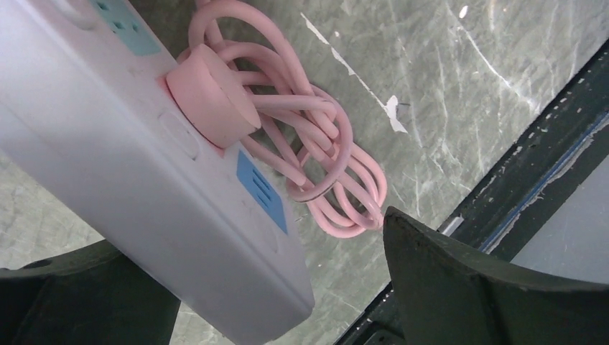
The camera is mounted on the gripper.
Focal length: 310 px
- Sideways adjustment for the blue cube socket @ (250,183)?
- left by 0.015 m
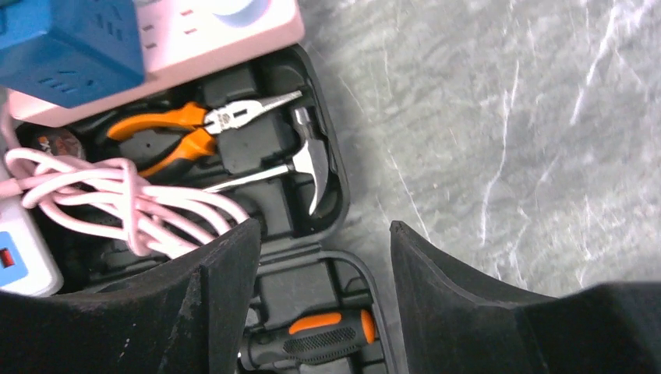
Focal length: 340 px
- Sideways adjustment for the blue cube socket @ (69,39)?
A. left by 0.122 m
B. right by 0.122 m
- A
